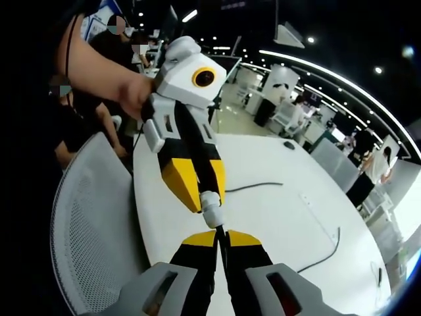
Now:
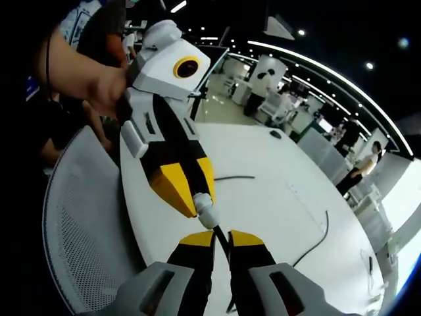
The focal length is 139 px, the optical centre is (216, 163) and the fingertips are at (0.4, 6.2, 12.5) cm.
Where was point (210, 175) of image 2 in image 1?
[221, 177]
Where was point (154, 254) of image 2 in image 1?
[161, 258]
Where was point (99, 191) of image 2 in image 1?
[110, 194]
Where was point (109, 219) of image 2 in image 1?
[118, 222]
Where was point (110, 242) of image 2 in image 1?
[117, 243]
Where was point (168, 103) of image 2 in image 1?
[188, 109]
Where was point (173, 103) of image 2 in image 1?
[194, 111]
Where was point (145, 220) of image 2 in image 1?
[155, 224]
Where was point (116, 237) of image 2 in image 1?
[124, 239]
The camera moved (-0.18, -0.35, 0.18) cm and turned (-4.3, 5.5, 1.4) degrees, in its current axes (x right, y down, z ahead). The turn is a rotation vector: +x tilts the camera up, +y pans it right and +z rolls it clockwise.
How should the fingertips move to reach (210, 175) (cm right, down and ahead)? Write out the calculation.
Same point in image 1: (221, 177)
Lens distortion: small
Without the rotation = (221, 177) rotated by (4.3, -5.5, -1.4) degrees = (208, 167)
Disparity in y = 167 - 175 = -8 px, too small to triangulate
Estimated depth ≈ 13.2 cm
Right of the camera = (x - centre x) × depth / focal length = (210 - 216) × 13.2 / 139 = -0.6 cm
Down from the camera = (y - centre y) × depth / focal length = (175 - 163) × 13.2 / 139 = 1.1 cm
Offset = (right, down, depth) - fingertips = (-0.6, 1.1, 13.2) - (0.4, 6.2, 12.5) = (-1.0, -5.1, 0.7) cm
Is that point where the fingertips would close? no
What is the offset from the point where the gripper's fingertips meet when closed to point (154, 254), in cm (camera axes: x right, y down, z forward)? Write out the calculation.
Same point in image 1: (161, 258)
Lens distortion: too large to triangulate
Estimated depth ≈ 21.4 cm
Right of the camera ≈ -12.5 cm
Down from the camera ≈ 18.1 cm
Offset = (right, down, depth) - fingertips = (-12.5, 18.1, 21.4) - (0.4, 6.2, 12.5) = (-12.9, 11.9, 8.9) cm
Is that point where the fingertips would close? no
